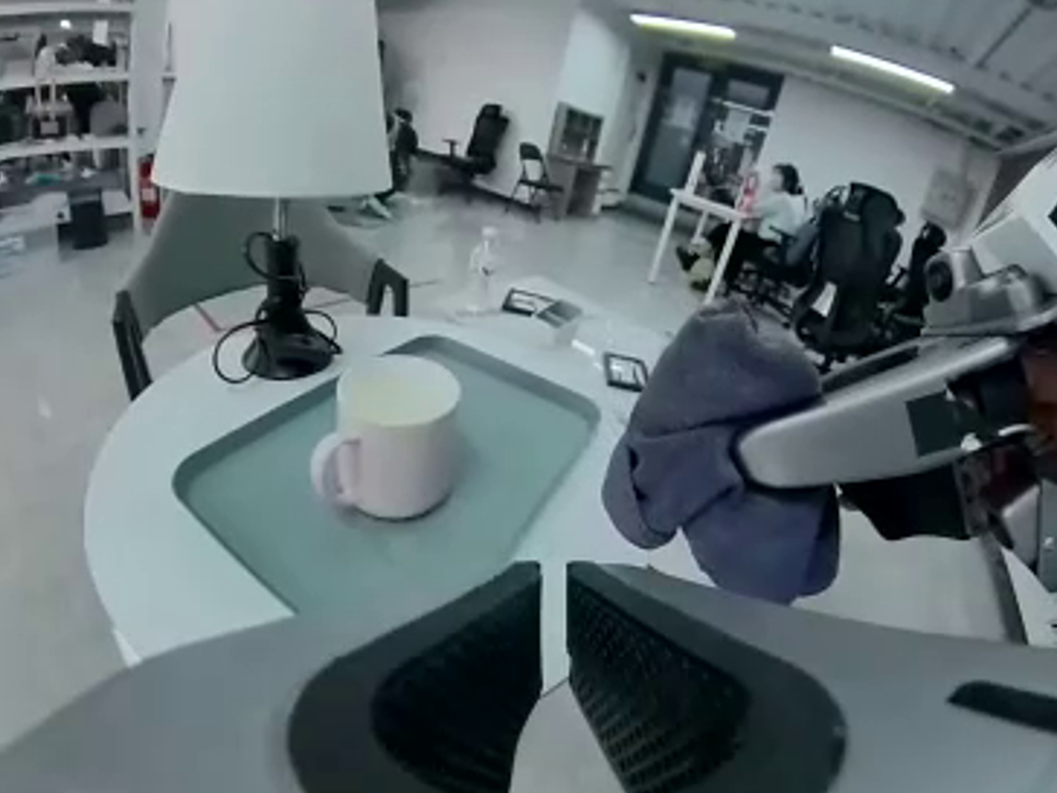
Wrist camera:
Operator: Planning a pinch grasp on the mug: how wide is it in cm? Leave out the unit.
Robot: 8.2
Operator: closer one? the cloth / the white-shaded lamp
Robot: cloth
